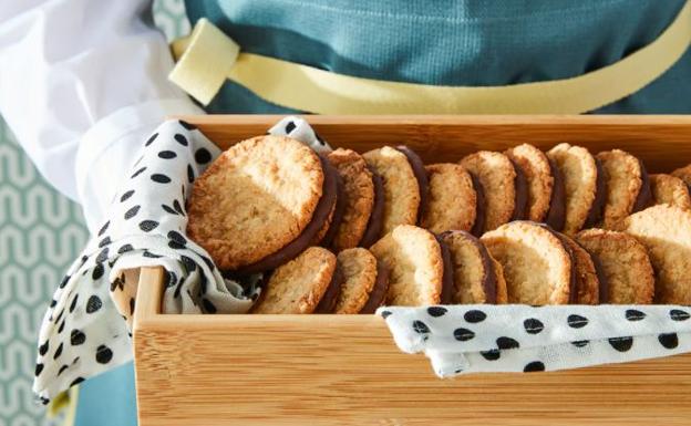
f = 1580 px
What's the actual width across the sandwich cookie at pixel (260, 204)? 0.07 m
Based on this photo, what's the distance between the sandwich cookie at pixel (260, 204) and the white cloth with black dots at pixel (135, 246)? 0.08 m
How far away does the sandwich cookie at pixel (260, 204) sit from the point where this was shot? 0.76 m
